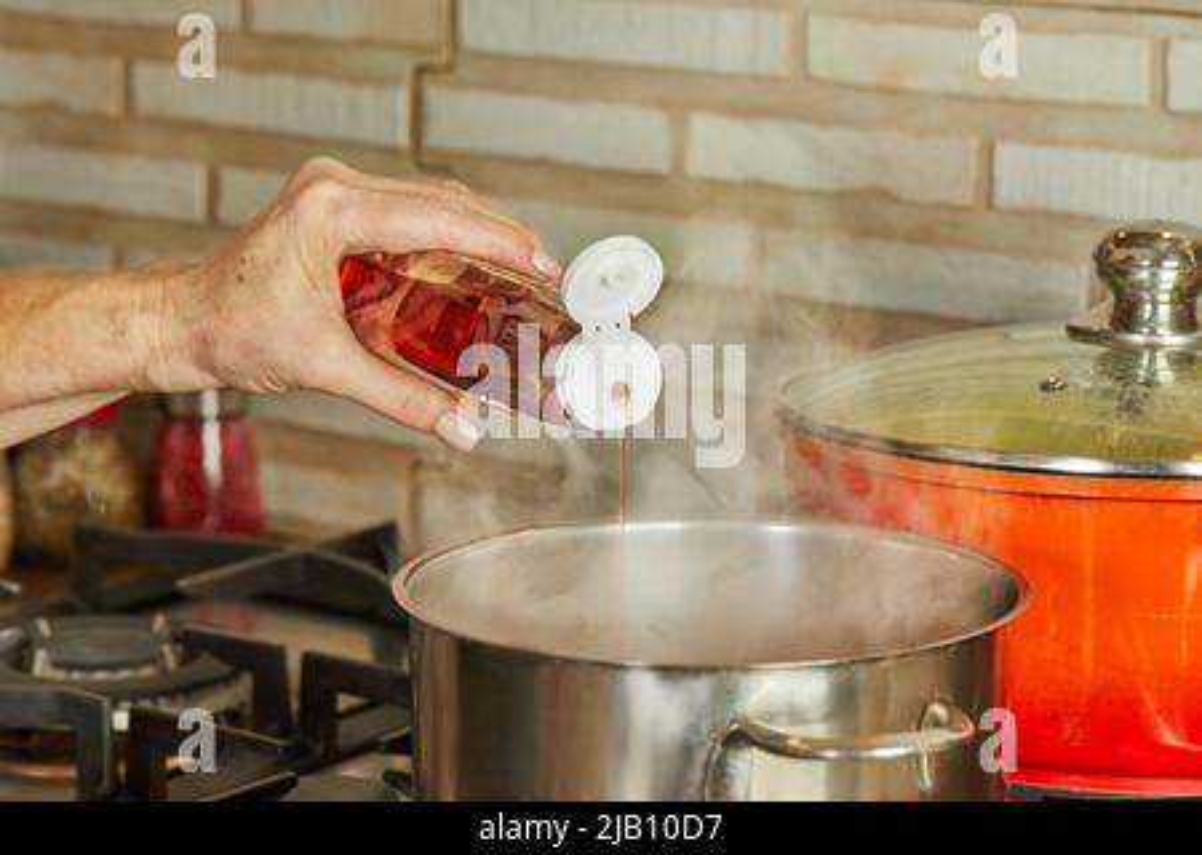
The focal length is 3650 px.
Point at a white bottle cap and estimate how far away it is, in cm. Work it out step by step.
Position in the image: (607, 337)
Opposite edges: (605, 428), (615, 239)
Apparent size = sqrt((615 - 605)**2 + (428 - 239)**2) = 189 px
True size ~ 6.5 cm
Distance = focal length * true size / apparent size = 3650 * 6.5 / 189 = 125.5 cm
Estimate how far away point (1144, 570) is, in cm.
131.0
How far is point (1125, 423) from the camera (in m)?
1.333
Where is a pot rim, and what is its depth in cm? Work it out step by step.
Position in the image: (709, 522)
Opposite edges: (393, 586), (1029, 597)
Apparent size = sqrt((1029 - 393)**2 + (597 - 586)**2) = 636 px
True size ~ 21.7 cm
Distance = focal length * true size / apparent size = 3650 * 21.7 / 636 = 124.5 cm
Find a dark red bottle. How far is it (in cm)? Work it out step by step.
Position in the image: (516, 329)
Opposite edges: (343, 297), (655, 354)
Apparent size = sqrt((655 - 343)**2 + (354 - 297)**2) = 317 px
True size ~ 11.4 cm
Distance = focal length * true size / apparent size = 3650 * 11.4 / 317 = 131.3 cm
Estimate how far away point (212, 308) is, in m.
1.394
